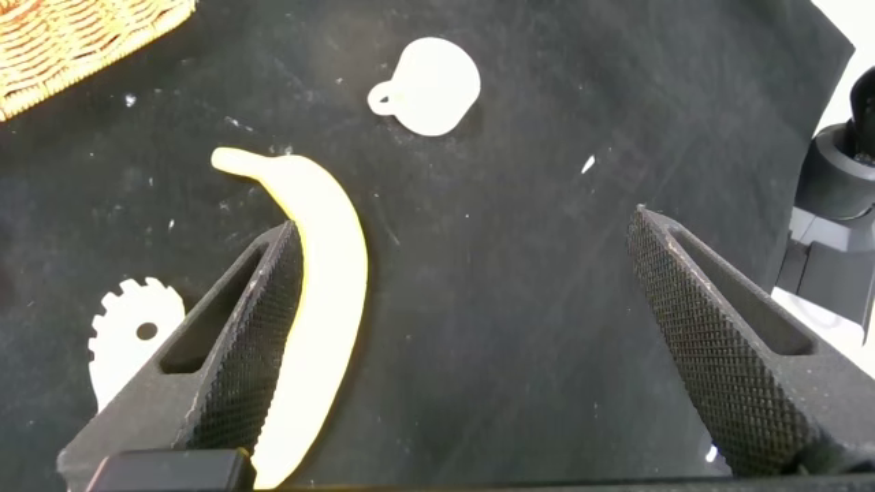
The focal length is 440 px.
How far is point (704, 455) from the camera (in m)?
0.311
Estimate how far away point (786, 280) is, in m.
0.460
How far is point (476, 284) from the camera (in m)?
0.289
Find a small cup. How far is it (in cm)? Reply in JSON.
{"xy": [429, 93], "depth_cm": 28.0}
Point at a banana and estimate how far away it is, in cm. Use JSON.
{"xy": [305, 190], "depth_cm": 24.5}
